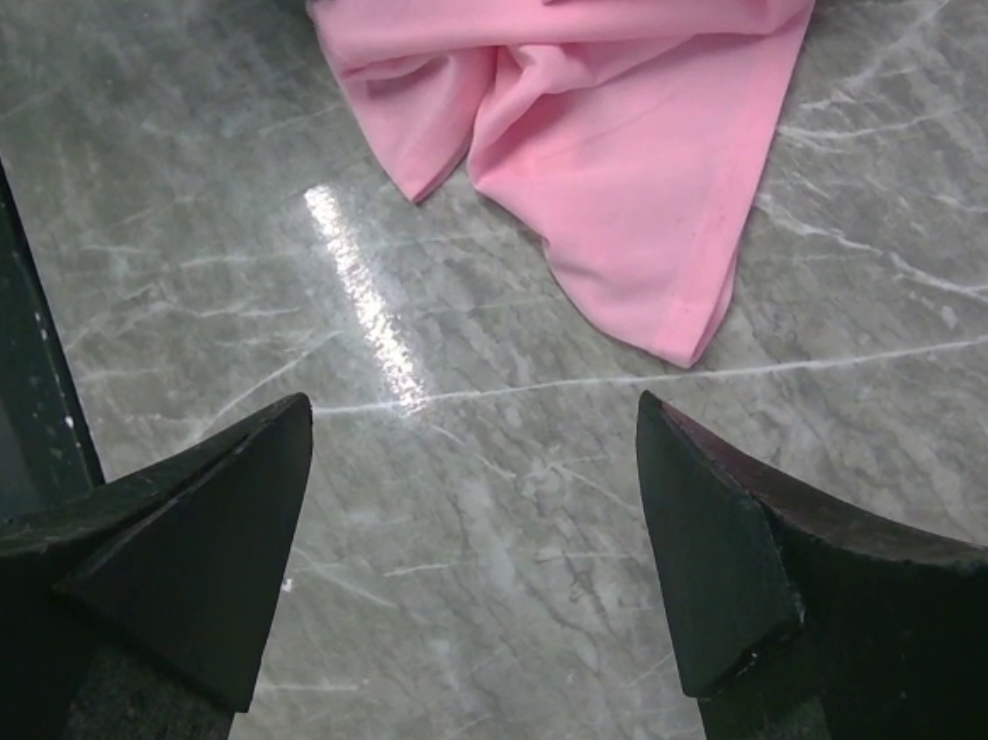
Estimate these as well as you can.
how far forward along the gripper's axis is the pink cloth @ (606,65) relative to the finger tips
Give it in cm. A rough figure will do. 21 cm
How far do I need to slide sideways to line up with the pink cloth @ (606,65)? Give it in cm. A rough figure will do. 6 cm right
